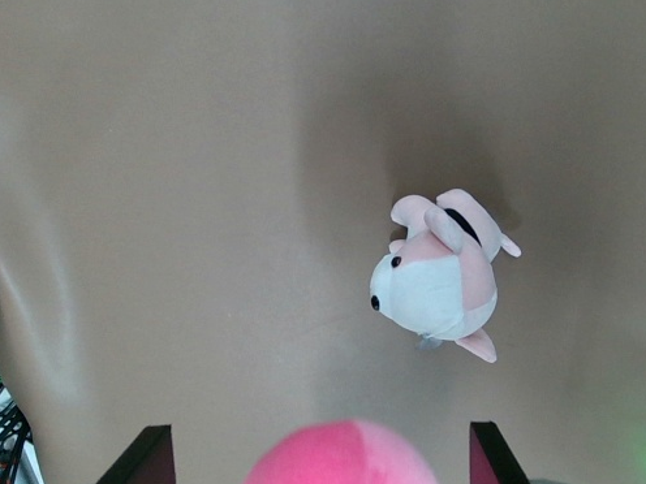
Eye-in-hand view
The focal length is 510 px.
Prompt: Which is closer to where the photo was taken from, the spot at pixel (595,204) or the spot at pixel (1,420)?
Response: the spot at pixel (595,204)

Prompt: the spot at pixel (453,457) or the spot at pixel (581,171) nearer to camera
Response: the spot at pixel (581,171)

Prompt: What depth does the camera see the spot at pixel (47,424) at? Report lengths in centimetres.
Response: ~71.9 centimeters

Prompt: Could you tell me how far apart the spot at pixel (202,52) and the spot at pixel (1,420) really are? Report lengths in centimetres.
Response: ~59.1 centimeters

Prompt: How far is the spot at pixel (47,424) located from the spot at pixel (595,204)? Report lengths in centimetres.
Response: ~77.0 centimeters

